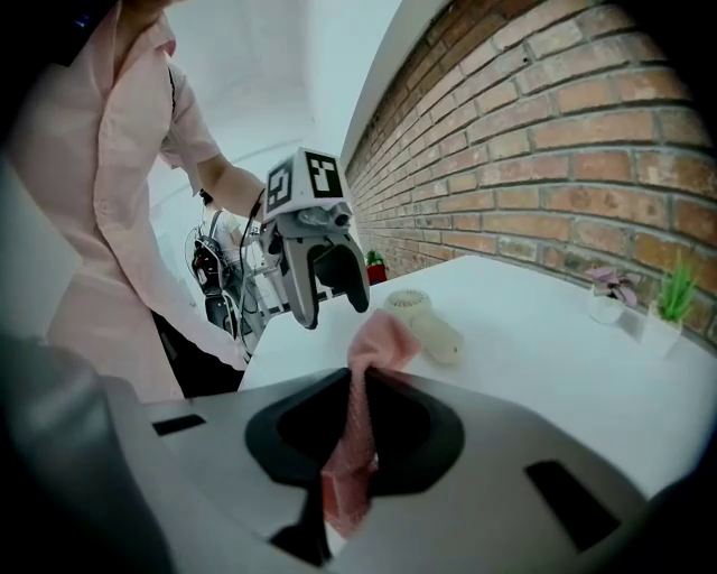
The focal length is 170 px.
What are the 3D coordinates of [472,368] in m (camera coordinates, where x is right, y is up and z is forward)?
(0.120, -0.089, 0.148)

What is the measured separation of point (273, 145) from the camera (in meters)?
1.665

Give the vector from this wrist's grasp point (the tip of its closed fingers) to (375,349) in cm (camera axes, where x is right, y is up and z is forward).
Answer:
(1.9, 0.5, 1.1)

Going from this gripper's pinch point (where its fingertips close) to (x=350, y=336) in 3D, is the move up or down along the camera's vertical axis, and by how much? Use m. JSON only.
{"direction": "down", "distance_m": 0.030}

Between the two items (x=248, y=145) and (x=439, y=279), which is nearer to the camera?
(x=439, y=279)

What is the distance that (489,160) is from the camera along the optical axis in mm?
289

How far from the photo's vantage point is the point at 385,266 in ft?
4.392

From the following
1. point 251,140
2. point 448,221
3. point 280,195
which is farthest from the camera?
point 251,140

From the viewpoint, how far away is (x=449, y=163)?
0.410 meters

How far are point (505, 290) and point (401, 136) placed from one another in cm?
71.5

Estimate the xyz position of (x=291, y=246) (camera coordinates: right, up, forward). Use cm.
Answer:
(-6.8, 3.8, 16.2)

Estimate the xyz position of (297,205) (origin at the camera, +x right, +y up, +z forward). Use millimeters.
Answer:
(-57, 73, 144)

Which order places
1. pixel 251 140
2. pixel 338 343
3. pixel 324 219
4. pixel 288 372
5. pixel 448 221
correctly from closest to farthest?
pixel 324 219 → pixel 288 372 → pixel 338 343 → pixel 448 221 → pixel 251 140

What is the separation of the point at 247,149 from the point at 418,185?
2.366 metres

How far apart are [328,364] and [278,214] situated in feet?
0.620

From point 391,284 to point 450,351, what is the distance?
248 millimetres

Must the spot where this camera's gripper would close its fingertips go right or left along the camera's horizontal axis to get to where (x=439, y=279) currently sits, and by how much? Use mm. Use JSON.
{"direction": "right", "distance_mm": 194}

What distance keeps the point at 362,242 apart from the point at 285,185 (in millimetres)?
1818

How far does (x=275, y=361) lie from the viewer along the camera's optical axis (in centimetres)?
23.4

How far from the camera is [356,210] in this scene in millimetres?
1716

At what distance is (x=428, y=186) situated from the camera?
54.9cm

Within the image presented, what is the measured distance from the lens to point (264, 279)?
2005 mm

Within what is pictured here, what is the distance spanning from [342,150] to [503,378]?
136.5 cm

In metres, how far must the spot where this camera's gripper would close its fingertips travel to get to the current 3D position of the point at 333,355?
0.130

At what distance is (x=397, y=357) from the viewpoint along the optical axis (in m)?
0.122

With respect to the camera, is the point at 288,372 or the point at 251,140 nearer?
the point at 288,372

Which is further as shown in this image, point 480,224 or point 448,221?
point 448,221
